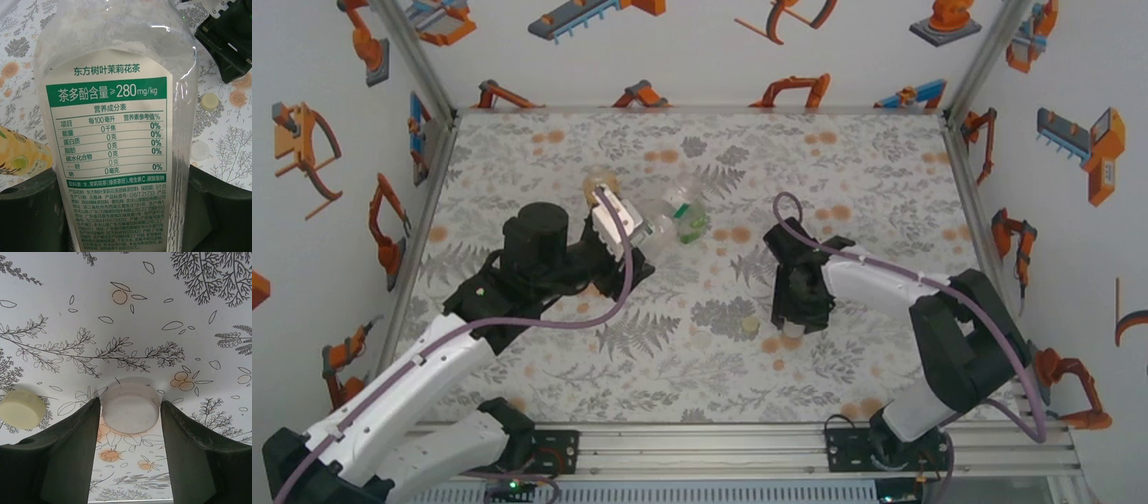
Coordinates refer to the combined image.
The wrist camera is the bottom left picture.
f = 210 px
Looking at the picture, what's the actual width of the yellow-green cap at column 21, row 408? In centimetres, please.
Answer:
The yellow-green cap at column 21, row 408: about 3.0 centimetres.
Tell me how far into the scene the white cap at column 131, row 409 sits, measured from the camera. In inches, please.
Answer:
Looks like 5.5 inches.
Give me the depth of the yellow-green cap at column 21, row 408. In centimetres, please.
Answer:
14.1 centimetres, roughly.
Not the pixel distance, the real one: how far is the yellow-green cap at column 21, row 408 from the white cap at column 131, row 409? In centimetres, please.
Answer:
~7.6 centimetres
